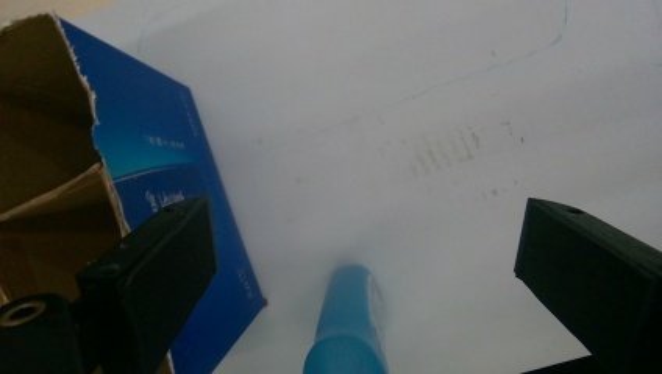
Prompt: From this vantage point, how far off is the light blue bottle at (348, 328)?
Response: Around 20.8 cm

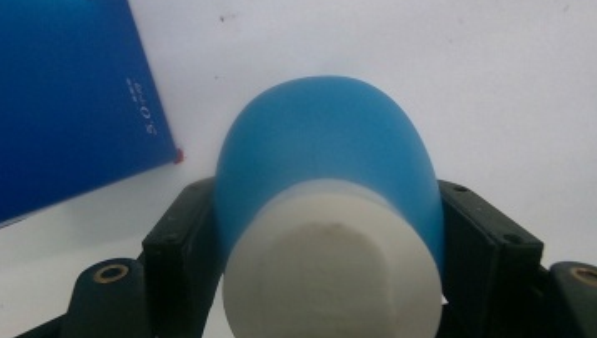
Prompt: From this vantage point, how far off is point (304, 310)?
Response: Around 6.8 cm

